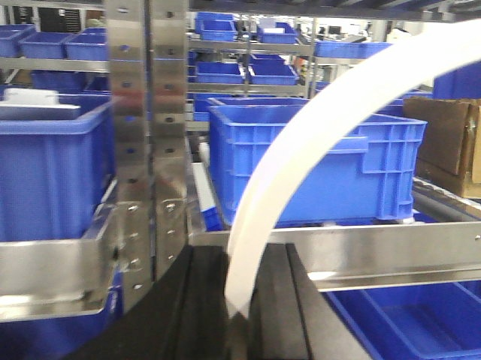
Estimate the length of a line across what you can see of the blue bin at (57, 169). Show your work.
Actual size ≈ 15.3 cm
Endpoints: (57, 120), (57, 238)
Size in pixels = 238 − 120 = 118 px
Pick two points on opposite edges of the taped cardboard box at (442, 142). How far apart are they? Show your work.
Actual size ≈ 19.1 cm
Endpoints: (442, 100), (442, 187)
Size in pixels = 187 − 100 = 87 px
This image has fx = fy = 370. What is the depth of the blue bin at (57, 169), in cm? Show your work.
Depth = focal length × actual size ÷ size in pixels = 370 × 15.3 ÷ 118 = 48.0 cm
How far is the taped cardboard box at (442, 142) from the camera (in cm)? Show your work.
Depth = focal length × actual size ÷ size in pixels = 370 × 19.1 ÷ 87 = 81.2 cm
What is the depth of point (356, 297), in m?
1.045
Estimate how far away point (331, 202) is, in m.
0.618
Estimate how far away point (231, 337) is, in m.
0.087
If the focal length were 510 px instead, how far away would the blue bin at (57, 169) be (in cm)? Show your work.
Depth = focal length × actual size ÷ size in pixels = 510 × 15.3 ÷ 118 = 66.1 cm
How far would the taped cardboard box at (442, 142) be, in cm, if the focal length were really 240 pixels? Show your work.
Depth = focal length × actual size ÷ size in pixels = 240 × 19.1 ÷ 87 = 52.7 cm
